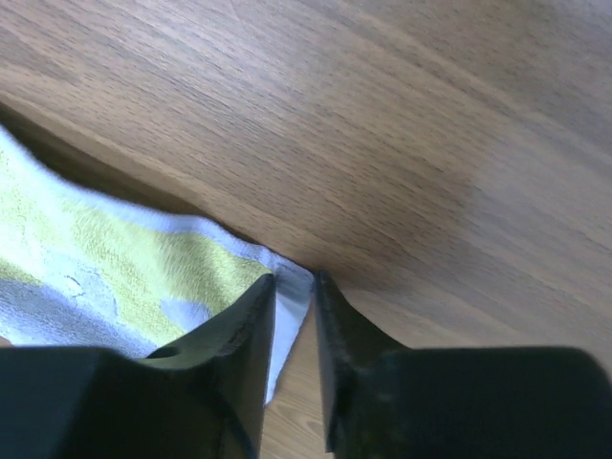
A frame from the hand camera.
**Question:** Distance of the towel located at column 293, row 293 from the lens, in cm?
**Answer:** I'd say 15.7 cm.

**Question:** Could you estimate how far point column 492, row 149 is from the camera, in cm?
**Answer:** Roughly 10.5 cm.

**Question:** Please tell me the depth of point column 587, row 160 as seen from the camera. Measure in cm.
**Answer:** 9.9 cm, roughly.

